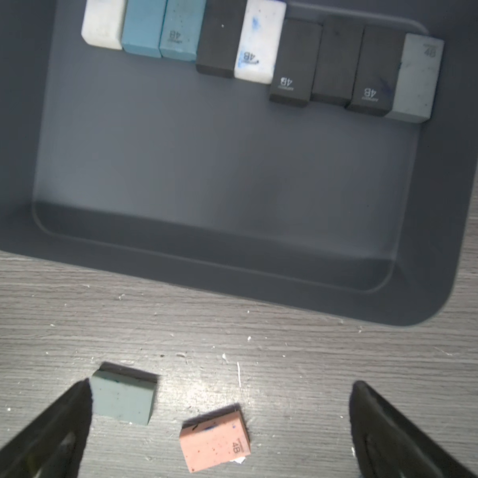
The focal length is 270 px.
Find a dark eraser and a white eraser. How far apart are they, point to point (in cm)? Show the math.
Dark eraser: pixel (300, 34), depth ≈ 16.7 cm
White eraser: pixel (261, 53), depth ≈ 16.7 cm
Offset across the image ≈ 2.7 cm
Depth offset = 16.7 - 16.7 = 0.0 cm
Total distance = √(offset across the image² + depth offset²) = √(2.7² + 0.0²) = 2.7 cm
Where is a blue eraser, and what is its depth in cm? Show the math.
Pixel: (187, 20)
Edge pixels: (163, 24), (199, 31)
Apparent size = √((199 - 163)² + (31 - 24)²) = 37 px
Real size ≈ 2.3 cm
Distance from the camera = focal length × real size / apparent size = 270 × 2.3 / 37 = 16.8 cm
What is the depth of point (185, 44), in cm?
16.9
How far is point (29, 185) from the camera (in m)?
0.189
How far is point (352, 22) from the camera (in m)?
0.167
